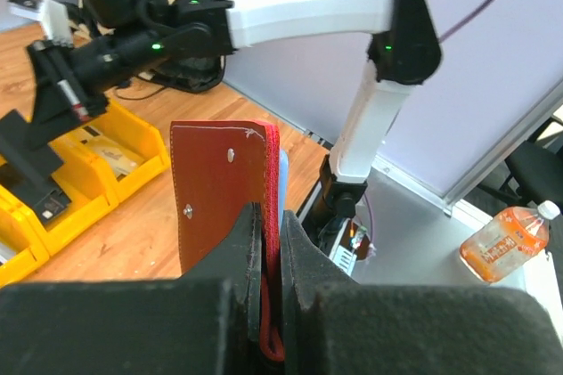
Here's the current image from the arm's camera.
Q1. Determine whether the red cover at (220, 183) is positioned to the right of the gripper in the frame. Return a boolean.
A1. False

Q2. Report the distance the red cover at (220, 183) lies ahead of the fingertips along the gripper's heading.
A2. 1.0 cm from the fingertips.

